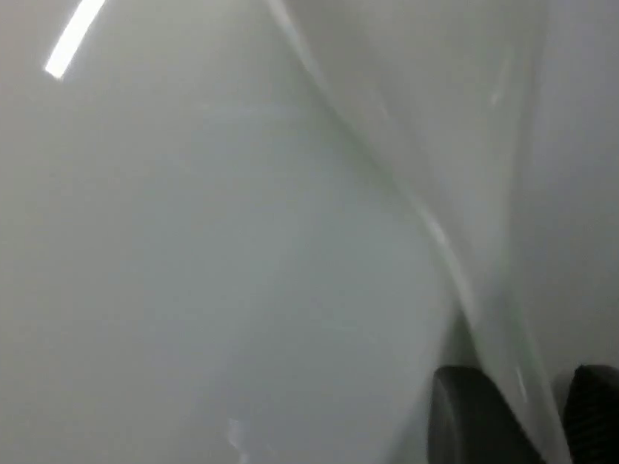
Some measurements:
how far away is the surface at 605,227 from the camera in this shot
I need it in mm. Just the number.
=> 116
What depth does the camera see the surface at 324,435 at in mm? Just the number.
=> 118
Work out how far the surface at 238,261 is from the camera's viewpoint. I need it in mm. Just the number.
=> 118
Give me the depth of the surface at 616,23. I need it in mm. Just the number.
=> 115
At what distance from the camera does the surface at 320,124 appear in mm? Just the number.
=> 111
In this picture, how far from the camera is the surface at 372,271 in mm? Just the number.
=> 117
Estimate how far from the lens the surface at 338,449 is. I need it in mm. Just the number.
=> 119
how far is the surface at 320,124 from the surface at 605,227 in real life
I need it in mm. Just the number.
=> 51
